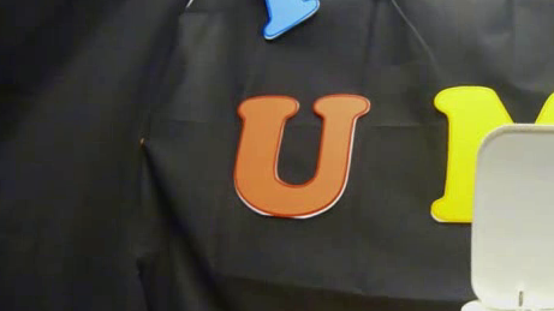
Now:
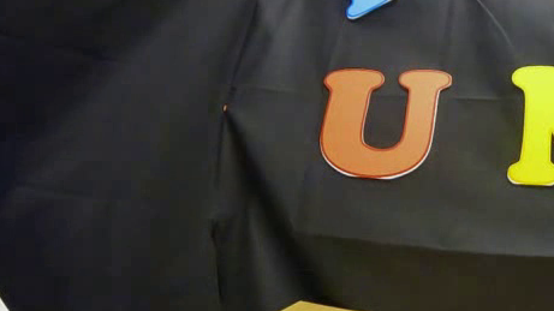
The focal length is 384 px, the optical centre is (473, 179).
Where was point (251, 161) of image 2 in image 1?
[169, 197]
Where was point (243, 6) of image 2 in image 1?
[162, 29]
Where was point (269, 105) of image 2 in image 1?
[184, 136]
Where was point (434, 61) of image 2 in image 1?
[352, 84]
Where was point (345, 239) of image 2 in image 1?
[265, 281]
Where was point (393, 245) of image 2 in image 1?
[314, 288]
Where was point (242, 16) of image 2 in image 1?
[159, 38]
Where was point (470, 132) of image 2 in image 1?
[390, 164]
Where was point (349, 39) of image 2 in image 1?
[264, 62]
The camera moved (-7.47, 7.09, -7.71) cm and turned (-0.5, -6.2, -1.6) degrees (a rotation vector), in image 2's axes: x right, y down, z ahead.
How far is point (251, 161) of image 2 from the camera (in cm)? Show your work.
In image 1: (169, 197)
Lens distortion: too large to triangulate
Estimated depth ≈ 80.0 cm
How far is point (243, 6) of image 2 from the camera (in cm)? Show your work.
In image 1: (162, 29)
Lens distortion: too large to triangulate
Estimated depth ≈ 78.1 cm
